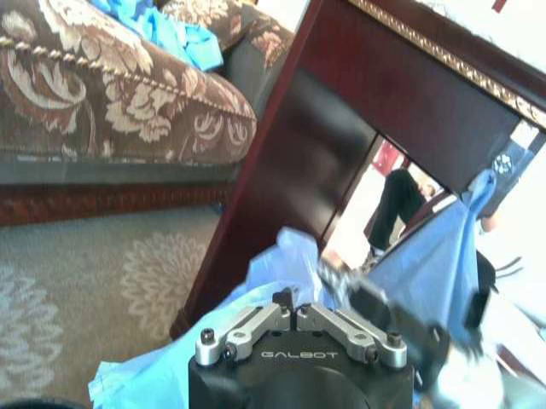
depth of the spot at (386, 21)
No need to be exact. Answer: approximately 522 mm
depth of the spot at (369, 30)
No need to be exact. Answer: approximately 539 mm
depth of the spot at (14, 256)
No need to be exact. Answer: approximately 707 mm
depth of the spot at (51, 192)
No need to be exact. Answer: approximately 710 mm
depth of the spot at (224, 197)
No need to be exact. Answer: approximately 1308 mm
